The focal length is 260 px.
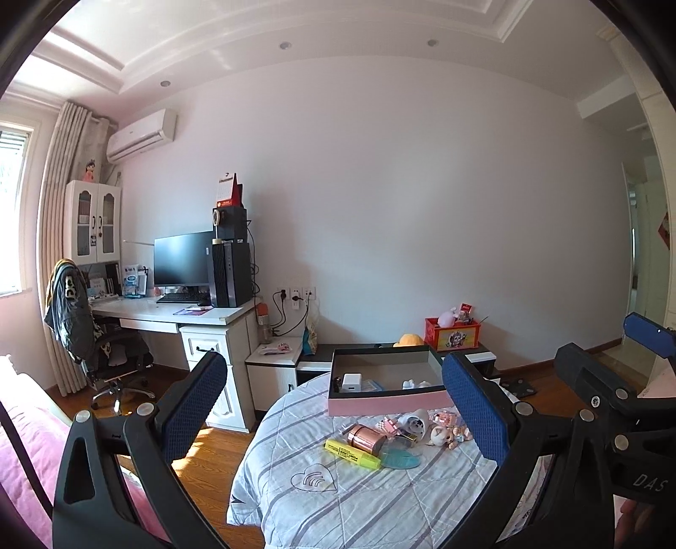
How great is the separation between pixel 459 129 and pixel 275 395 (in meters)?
2.187

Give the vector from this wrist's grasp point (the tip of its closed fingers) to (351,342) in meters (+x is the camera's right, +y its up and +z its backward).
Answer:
(0.126, -0.392, -1.573)

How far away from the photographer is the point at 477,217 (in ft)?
5.159

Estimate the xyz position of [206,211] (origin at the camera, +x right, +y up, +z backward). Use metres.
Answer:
(-0.914, 0.487, -1.694)

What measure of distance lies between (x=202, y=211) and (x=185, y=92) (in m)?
1.248

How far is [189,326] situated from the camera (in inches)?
47.66

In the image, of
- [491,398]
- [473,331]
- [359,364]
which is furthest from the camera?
[473,331]

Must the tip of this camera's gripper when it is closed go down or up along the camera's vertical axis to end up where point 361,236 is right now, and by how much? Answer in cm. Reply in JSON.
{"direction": "up", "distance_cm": 30.3}

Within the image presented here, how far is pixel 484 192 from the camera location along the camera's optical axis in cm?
155.2

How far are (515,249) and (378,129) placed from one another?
131.2 centimetres

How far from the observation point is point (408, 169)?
158.0 centimetres

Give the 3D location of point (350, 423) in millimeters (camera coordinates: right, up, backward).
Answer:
(34, -284, -451)

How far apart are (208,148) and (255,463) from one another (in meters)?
2.029

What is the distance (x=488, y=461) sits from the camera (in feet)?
0.936

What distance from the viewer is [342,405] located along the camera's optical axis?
1.577 feet

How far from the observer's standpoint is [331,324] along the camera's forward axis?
1701 millimetres

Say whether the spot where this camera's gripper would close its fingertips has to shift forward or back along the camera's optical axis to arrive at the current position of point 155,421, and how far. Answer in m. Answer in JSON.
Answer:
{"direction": "back", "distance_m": 0.073}

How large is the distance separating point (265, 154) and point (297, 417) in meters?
1.679

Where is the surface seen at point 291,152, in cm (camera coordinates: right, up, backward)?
(-28.2, 85.9, -161.8)

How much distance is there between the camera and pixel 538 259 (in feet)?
5.101

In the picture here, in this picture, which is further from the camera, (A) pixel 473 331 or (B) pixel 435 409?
(A) pixel 473 331

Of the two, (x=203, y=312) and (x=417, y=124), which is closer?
(x=203, y=312)

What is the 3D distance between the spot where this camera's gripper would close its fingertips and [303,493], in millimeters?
313

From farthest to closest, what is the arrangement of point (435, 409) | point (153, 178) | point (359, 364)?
point (153, 178), point (359, 364), point (435, 409)

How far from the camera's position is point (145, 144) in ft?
5.178

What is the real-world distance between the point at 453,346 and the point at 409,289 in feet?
1.549
